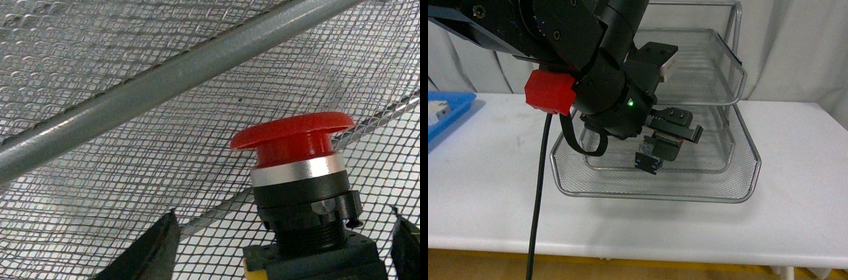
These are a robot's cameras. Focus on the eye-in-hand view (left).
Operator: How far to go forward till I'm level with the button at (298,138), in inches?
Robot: 0.4 in
